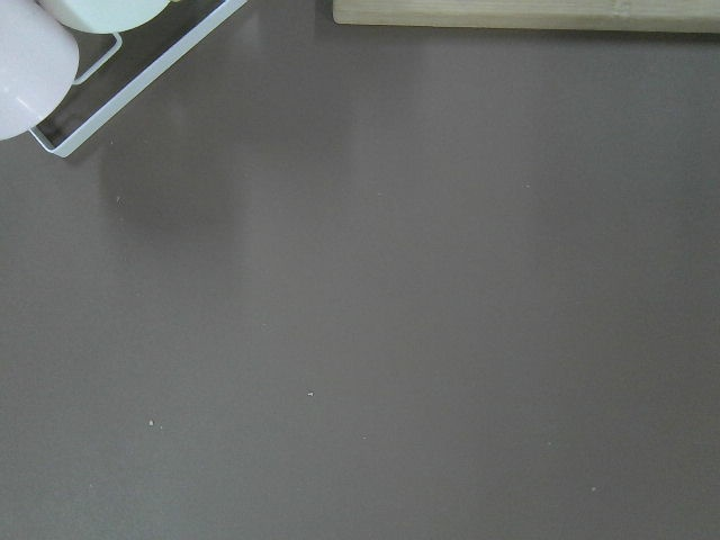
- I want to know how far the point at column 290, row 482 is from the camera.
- 34.9 cm
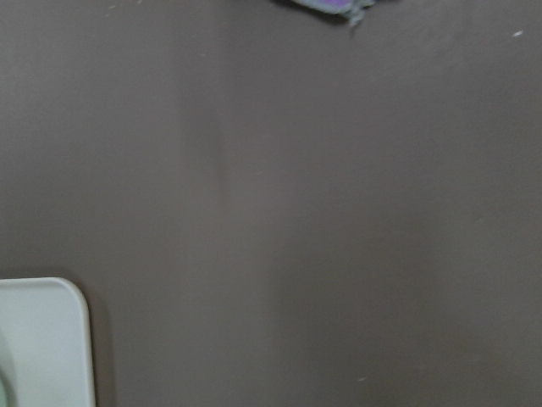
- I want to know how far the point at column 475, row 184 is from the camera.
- 26.5 cm
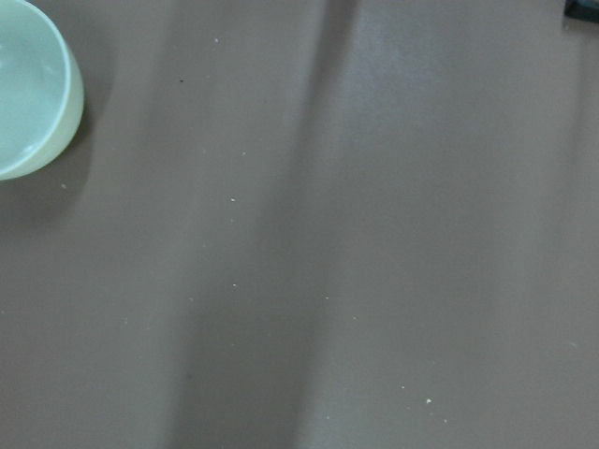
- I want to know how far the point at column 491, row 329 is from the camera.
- 31.1 cm
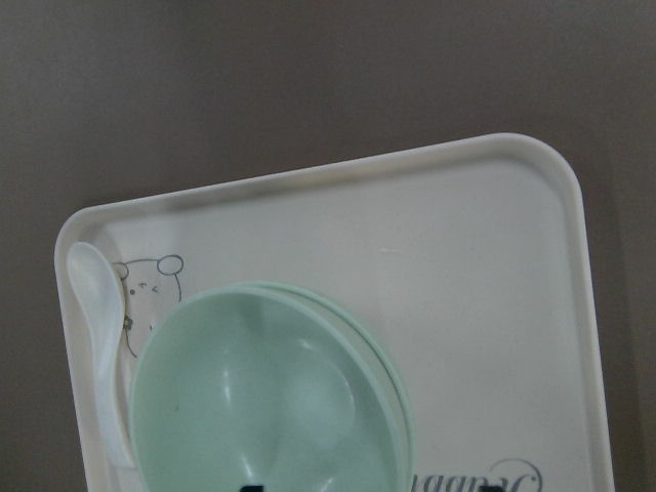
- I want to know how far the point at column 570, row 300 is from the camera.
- 22.2 cm
